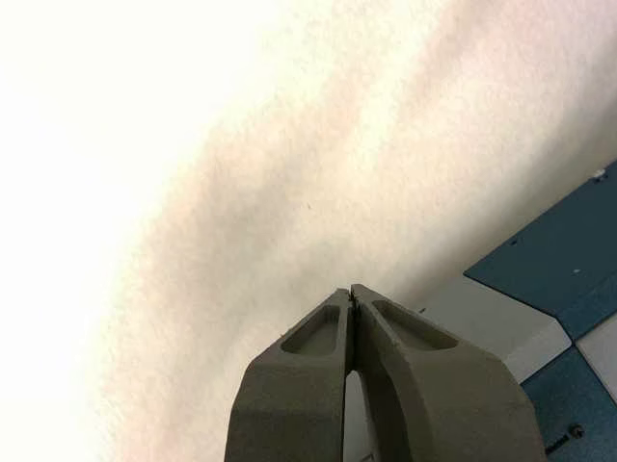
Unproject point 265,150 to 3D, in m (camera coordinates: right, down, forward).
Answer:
(-0.018, -0.035, 0.183)

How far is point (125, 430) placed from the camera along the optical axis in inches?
7.50

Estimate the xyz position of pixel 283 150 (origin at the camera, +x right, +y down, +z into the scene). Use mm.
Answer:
(-10, -35, 183)

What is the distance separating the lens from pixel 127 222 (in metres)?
0.183

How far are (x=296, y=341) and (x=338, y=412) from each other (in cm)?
2.8

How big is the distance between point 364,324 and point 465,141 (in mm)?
112

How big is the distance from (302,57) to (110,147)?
0.298 feet

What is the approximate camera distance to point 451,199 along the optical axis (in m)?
0.188

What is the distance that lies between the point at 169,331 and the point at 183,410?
0.123ft

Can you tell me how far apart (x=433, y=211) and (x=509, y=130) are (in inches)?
1.99

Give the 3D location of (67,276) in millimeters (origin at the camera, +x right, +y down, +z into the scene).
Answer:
(-105, 20, 184)

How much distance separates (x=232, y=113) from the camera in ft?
0.594

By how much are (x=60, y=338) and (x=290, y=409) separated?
158mm

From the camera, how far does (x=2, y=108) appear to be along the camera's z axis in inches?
7.01

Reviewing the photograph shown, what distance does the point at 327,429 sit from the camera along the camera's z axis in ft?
0.224

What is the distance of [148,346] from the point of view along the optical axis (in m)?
0.188

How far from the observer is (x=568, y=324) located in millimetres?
108

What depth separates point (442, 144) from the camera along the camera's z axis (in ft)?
0.608
